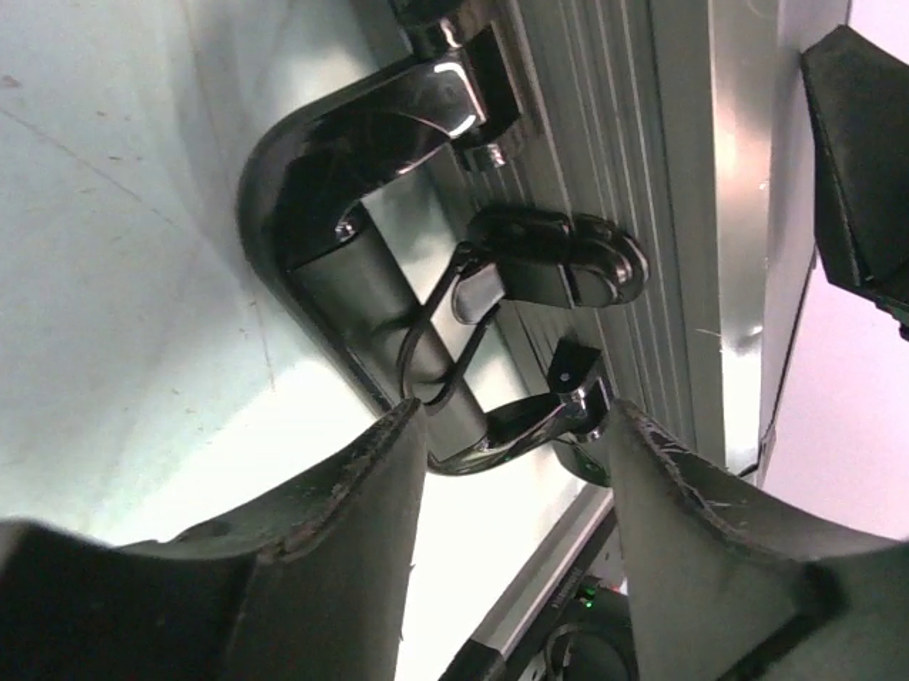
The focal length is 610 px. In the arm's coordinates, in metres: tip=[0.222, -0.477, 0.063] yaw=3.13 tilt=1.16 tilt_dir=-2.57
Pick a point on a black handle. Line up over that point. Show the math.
Black handle: at (328, 183)
Spot straight below the gripper: (414, 391)
Error right in the picture: about -0.024 m
Error up in the picture: about 0.057 m
Picture right, in the arm's axes = (cos(yaw), sin(yaw)) = (cos(3.13), sin(3.13)) = (-1.000, 0.012)
Picture up, in the arm's axes = (-sin(yaw), cos(yaw)) = (-0.012, -1.000)
Move = error right * picture right + error up * picture up = -0.024 * (-1.000, 0.012) + 0.057 * (-0.012, -1.000) = (0.023, -0.057) m
Goal = tip + move = (0.222, -0.477) + (0.023, -0.057) = (0.245, -0.534) m
Length of the move = sqrt(0.023^2 + (-0.057)^2) = 0.061 m
Already lined up (within 0.02 m)? 0.061 >= 0.02, so no
